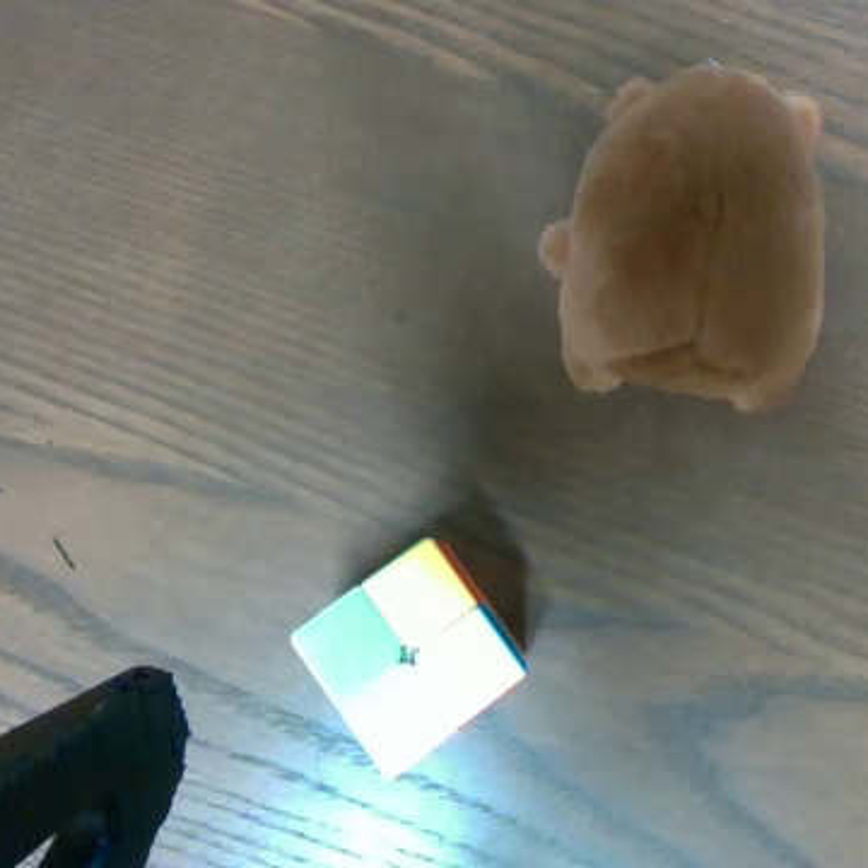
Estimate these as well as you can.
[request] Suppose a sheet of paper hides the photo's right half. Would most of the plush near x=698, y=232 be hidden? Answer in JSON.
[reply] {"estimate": "yes"}
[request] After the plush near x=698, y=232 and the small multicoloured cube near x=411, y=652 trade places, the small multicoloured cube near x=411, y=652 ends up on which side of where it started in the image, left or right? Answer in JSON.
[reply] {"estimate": "right"}
